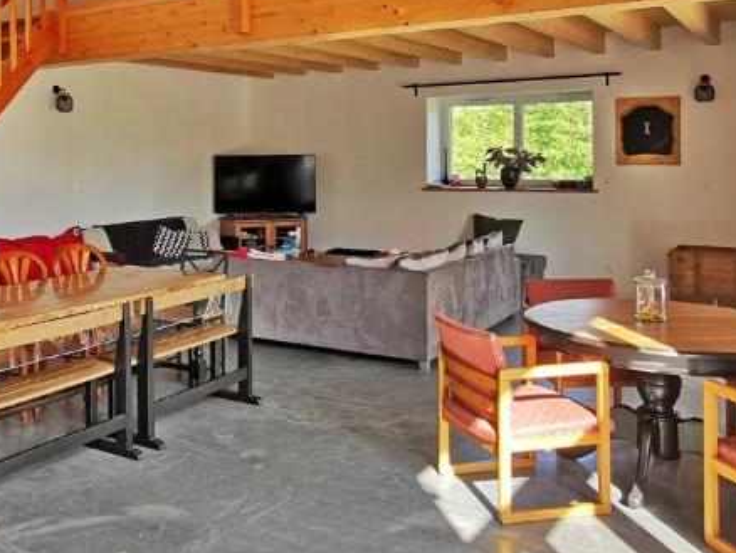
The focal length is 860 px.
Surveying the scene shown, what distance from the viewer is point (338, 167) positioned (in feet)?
34.2

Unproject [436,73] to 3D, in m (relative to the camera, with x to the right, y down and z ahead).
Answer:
(0.72, -2.29, 9.73)

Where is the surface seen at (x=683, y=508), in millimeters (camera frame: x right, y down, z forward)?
(1265, 941, 4117)

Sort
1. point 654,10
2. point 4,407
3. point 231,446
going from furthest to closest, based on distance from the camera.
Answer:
1. point 654,10
2. point 231,446
3. point 4,407

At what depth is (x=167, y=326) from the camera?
5220 mm

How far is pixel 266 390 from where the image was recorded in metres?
5.64

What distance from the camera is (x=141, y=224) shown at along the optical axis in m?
8.96

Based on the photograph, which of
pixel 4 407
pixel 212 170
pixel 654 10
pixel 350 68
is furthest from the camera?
pixel 212 170

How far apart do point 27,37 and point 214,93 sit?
4.44 metres

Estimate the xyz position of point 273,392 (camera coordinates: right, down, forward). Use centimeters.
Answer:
(-64, 73, 561)

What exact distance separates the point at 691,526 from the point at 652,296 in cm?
98

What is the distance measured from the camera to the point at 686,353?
368 cm

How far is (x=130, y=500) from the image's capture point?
12.5 feet

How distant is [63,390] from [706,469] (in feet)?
8.90

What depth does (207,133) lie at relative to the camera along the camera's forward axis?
1037 cm

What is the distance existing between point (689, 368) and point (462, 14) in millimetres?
2159

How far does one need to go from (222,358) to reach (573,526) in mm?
2385

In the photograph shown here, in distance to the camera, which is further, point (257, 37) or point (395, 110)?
point (395, 110)

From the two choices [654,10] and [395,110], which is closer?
[654,10]

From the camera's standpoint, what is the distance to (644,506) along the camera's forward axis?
4.11m

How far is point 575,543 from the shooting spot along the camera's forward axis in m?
3.69

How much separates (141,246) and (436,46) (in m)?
3.82

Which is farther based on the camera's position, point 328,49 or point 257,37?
point 328,49
